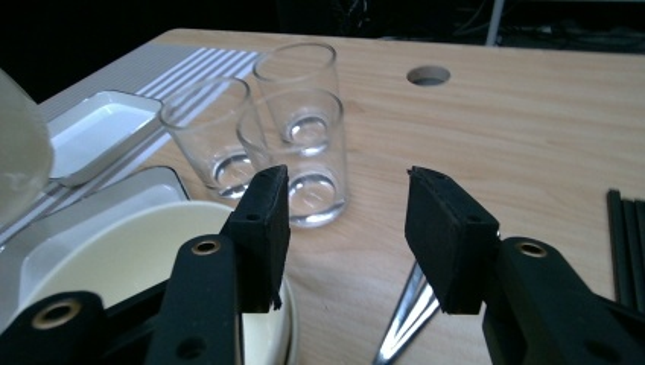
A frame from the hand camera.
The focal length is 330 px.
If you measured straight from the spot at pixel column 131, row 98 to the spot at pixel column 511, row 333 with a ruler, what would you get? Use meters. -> 0.500 metres.
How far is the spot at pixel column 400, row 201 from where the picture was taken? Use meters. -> 0.263 metres.
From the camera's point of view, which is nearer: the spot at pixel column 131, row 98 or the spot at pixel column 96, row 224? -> The spot at pixel column 96, row 224.
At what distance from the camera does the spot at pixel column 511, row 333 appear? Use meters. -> 0.065 metres.
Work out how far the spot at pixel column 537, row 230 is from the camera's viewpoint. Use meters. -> 0.227 metres.
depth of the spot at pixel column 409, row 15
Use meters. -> 1.752 metres.
